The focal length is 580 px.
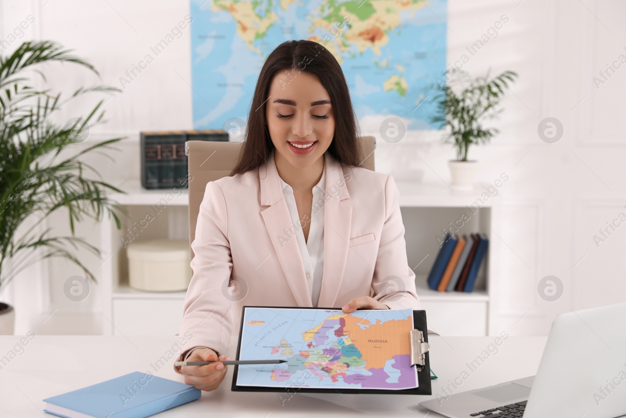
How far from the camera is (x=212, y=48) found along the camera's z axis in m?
3.14

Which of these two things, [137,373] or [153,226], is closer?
[137,373]

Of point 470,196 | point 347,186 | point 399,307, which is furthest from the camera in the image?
point 470,196

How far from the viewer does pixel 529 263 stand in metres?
3.25

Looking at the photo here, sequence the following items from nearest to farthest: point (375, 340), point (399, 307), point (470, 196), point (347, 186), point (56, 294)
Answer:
1. point (375, 340)
2. point (399, 307)
3. point (347, 186)
4. point (470, 196)
5. point (56, 294)

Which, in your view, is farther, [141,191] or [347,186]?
[141,191]

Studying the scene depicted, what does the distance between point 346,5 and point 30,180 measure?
183 cm

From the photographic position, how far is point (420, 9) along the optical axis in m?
3.09

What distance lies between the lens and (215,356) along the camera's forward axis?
3.78 feet

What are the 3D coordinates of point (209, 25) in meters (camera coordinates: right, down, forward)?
(-0.55, -0.98, 3.12)

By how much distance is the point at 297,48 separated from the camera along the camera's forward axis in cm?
158

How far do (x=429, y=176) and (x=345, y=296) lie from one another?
168cm

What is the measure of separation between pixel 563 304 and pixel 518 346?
210 centimetres

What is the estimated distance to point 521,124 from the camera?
3159mm

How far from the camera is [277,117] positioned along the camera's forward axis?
1.54m

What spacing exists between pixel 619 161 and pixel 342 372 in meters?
2.67

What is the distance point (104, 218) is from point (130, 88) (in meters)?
0.73

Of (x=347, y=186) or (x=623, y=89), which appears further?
(x=623, y=89)

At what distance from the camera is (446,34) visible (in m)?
3.10

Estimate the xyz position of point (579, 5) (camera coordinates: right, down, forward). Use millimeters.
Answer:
(1402, -1069, 3077)

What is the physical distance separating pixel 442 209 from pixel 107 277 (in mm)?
1794

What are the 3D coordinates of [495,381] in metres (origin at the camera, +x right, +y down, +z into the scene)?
(0.38, 0.36, 1.21)

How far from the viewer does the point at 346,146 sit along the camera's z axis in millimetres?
1705
